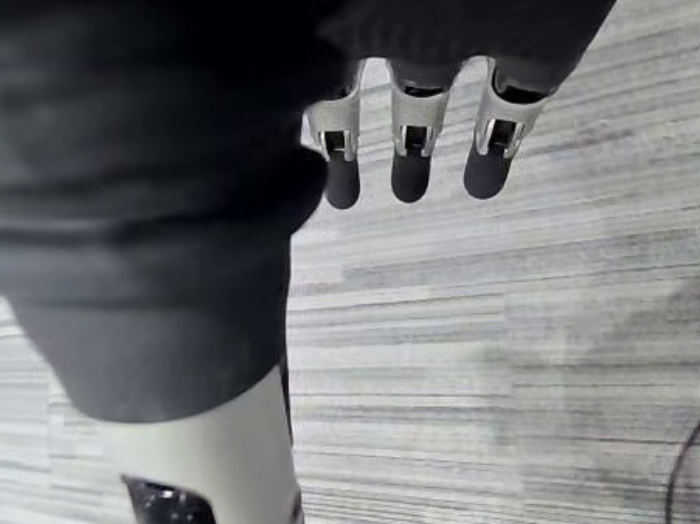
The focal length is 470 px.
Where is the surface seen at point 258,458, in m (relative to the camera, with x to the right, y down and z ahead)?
(-0.014, 0.031, 0.075)

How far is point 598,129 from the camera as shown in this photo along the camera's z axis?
53.9 centimetres

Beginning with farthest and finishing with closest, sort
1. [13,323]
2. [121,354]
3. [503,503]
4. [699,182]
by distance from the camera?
[13,323] > [503,503] > [699,182] > [121,354]

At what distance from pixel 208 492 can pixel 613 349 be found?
1.831 ft

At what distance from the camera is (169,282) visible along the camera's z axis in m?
0.058

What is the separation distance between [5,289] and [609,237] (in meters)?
0.583

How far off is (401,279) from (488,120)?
1.718 ft

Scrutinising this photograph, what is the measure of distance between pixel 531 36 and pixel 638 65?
1.860ft

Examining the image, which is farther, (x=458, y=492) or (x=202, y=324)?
(x=458, y=492)

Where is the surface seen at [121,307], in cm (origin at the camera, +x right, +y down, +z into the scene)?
(-2.7, 0.6, 5.9)

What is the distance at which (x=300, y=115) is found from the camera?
0.210 feet

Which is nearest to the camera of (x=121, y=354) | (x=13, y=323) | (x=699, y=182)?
(x=121, y=354)

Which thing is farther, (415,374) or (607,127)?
(415,374)

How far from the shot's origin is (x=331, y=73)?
0.065m

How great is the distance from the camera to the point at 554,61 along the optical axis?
0.092 metres

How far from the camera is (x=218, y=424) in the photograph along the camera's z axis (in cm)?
6.8

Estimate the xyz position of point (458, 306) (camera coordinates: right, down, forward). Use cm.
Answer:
(14.5, 6.0, 61.4)

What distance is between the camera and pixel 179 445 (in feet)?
0.219

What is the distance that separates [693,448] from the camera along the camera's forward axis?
47.7cm

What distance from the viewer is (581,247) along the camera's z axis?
542 mm

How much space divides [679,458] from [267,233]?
60.0 centimetres

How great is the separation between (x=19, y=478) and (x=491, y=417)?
107.9cm

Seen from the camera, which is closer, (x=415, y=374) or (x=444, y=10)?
(x=444, y=10)
